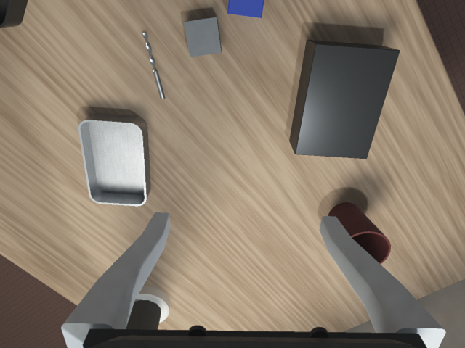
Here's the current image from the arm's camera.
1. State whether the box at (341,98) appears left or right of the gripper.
right
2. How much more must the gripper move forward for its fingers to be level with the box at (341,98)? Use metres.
0.251 m
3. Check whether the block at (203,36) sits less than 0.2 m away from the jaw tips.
no
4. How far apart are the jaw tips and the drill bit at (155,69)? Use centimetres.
31.3 cm
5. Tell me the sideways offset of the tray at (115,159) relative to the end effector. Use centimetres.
left by 17.8 cm
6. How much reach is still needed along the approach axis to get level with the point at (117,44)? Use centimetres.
29.8 cm
